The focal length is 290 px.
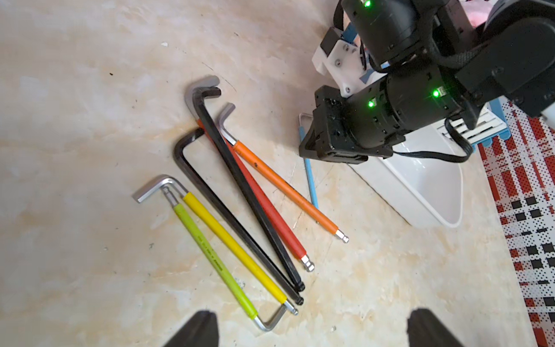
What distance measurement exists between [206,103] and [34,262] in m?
0.194

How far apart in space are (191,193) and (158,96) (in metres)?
0.102

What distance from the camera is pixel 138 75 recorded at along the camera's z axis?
0.983ft

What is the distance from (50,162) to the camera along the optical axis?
241 mm

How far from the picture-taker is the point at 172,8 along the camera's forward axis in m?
0.347

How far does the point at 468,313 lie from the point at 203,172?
49.9 cm

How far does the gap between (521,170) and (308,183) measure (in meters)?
0.667

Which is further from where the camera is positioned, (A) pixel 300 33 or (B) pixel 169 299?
(A) pixel 300 33

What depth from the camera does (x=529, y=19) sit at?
0.529 feet

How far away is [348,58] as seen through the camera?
323 mm

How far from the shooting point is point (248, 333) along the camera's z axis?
0.913ft

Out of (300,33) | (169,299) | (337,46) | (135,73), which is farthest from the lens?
(300,33)

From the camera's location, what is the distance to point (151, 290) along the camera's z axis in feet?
0.816

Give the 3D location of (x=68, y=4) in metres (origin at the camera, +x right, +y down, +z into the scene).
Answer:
(-0.193, -0.149, 0.286)

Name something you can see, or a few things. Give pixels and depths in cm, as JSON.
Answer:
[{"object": "white storage box", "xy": [428, 186], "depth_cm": 51.8}]

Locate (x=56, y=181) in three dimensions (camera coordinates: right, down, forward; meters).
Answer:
(-0.167, 0.005, 0.239)

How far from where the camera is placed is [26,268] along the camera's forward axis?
0.216m
